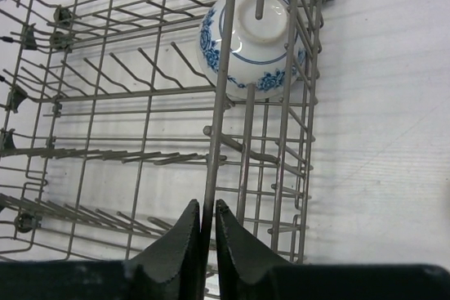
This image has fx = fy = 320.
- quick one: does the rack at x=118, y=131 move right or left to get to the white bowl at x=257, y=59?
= right
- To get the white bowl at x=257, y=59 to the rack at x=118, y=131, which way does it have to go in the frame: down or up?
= down
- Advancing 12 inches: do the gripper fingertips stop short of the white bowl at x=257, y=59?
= No
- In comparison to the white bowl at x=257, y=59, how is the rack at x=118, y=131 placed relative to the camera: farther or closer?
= farther
